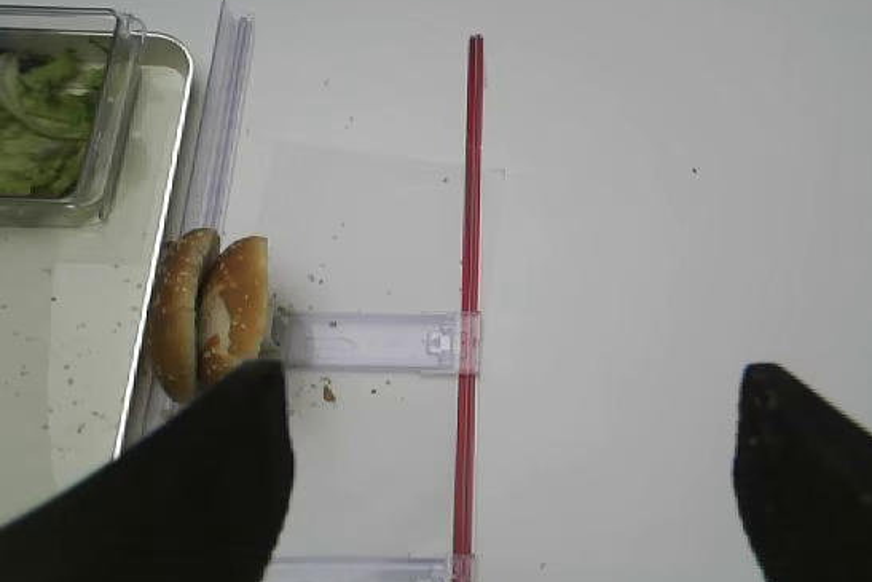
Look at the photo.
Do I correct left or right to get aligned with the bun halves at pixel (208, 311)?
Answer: left
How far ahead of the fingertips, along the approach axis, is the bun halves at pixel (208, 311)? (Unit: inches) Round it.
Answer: around 10 in
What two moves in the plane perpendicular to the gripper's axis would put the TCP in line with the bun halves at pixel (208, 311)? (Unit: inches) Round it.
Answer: 6 in to the left and 5 in down
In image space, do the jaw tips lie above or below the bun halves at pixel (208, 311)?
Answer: below
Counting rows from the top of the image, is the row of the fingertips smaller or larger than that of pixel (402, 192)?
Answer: larger
